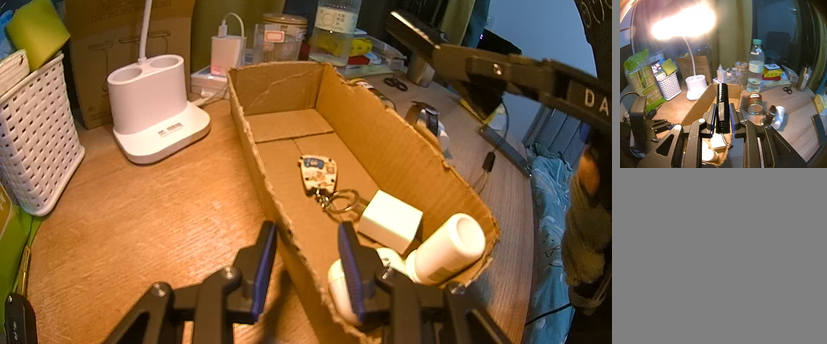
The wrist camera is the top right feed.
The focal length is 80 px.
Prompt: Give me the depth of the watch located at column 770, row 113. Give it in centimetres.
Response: 18.1

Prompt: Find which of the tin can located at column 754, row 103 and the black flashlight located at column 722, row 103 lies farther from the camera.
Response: tin can

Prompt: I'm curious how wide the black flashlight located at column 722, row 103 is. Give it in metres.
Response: 0.018

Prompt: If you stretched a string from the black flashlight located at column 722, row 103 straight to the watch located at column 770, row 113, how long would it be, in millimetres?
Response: 160

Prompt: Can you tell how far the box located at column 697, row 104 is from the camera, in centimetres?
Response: 23.3

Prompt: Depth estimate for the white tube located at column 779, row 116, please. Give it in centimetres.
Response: 18.5

